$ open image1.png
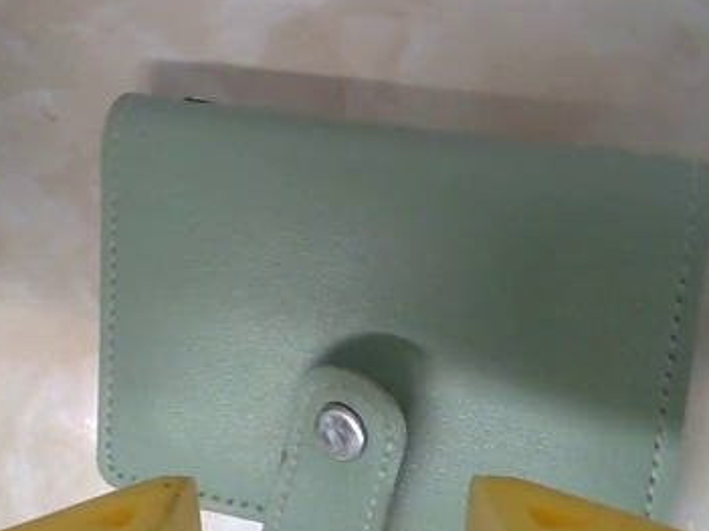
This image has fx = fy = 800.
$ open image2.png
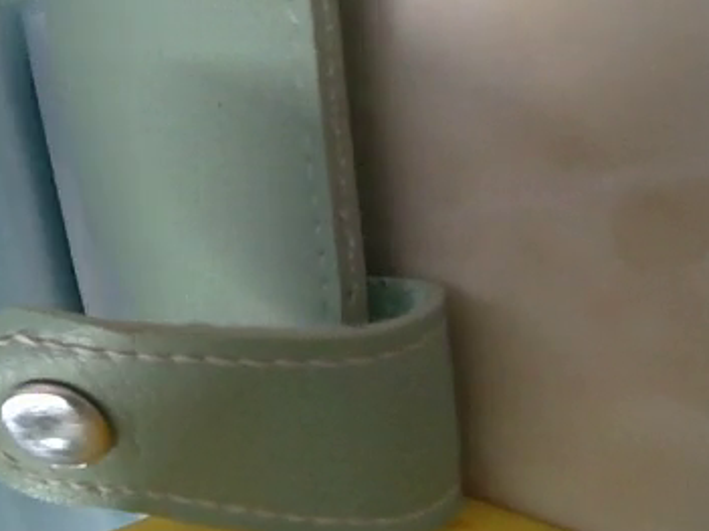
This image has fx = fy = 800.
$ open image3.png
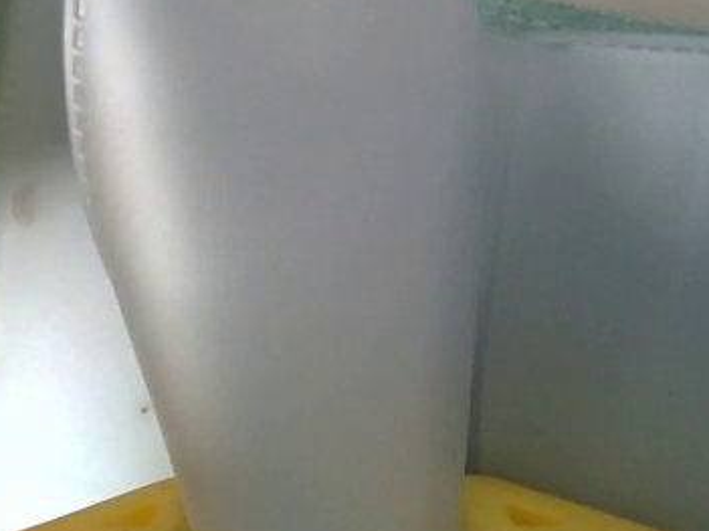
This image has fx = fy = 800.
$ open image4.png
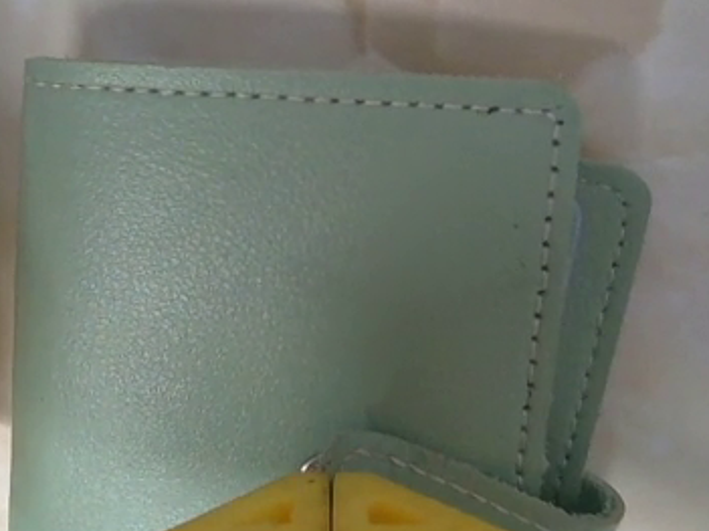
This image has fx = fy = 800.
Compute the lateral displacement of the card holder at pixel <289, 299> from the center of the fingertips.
5 millimeters left.
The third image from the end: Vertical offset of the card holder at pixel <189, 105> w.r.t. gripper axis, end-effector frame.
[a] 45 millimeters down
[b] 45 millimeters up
b
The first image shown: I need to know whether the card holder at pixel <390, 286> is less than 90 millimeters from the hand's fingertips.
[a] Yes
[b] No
a
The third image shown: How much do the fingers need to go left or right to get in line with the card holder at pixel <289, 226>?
4 millimeters left.
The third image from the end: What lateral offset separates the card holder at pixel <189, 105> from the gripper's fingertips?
16 millimeters left.
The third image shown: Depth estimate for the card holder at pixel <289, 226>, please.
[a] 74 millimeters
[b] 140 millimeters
a
